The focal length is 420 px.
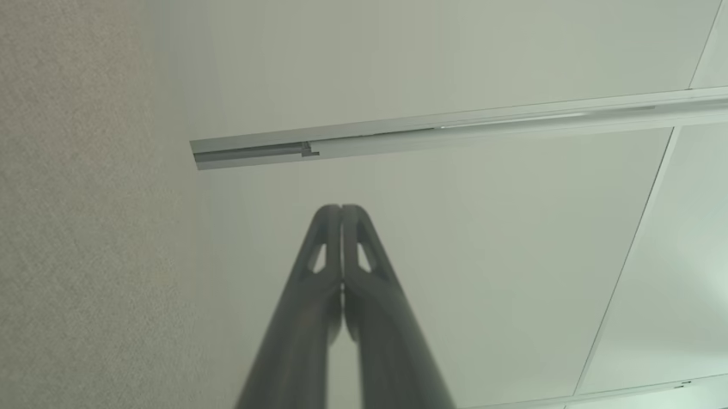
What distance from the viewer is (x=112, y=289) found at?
248 millimetres

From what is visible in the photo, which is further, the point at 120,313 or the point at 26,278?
the point at 120,313

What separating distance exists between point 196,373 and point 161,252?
0.125 metres

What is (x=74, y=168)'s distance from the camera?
0.725 feet

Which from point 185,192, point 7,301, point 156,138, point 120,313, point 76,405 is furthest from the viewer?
point 185,192

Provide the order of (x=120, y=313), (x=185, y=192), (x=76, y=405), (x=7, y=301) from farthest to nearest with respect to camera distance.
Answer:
(x=185, y=192) > (x=120, y=313) > (x=76, y=405) > (x=7, y=301)

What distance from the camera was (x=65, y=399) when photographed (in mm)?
205

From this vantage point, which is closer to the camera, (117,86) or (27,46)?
(27,46)

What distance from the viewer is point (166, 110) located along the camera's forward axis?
14.15 inches

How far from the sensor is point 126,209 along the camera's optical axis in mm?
272

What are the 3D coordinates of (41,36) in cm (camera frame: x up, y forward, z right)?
(8.7, 20.2, -16.6)

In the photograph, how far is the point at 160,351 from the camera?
30.4cm

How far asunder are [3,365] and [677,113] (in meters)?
0.849

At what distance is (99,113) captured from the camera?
25.0 cm

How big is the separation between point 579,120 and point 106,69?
0.640 meters

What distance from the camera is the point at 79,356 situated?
21.6 cm

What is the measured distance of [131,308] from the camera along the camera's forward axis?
268mm

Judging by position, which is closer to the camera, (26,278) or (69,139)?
(26,278)

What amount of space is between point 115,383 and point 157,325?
6.1 cm

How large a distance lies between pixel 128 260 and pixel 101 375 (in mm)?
70

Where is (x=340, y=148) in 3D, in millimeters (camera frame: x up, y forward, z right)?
(87, 645, -35)

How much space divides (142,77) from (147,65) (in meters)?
0.018

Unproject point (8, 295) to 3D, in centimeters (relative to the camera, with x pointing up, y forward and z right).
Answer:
(-4.0, 17.4, -15.4)
